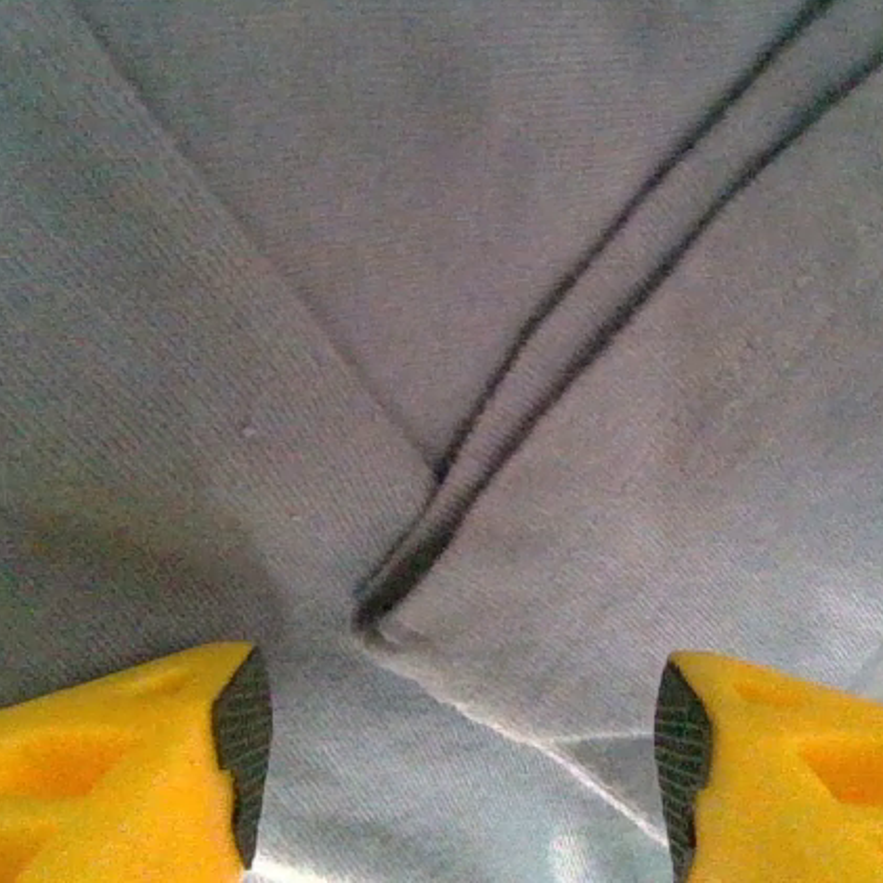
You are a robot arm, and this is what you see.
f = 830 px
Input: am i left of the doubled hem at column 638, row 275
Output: yes
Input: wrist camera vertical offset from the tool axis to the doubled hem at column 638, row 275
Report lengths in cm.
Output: up: 4.0 centimeters
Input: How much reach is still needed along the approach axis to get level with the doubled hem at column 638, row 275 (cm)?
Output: approximately 2.8 centimeters
